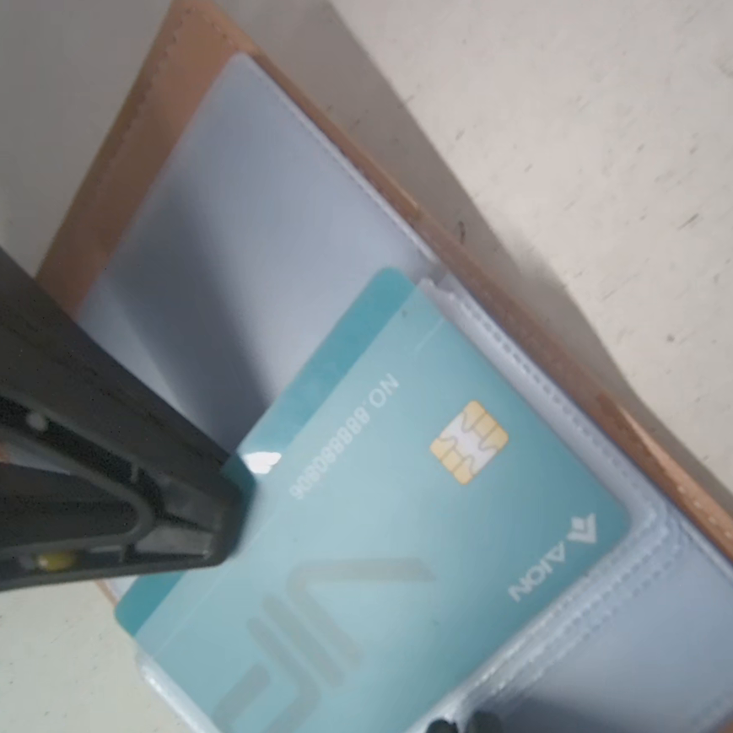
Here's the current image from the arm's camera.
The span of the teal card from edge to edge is 0.055 metres.
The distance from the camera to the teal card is 0.093 metres.
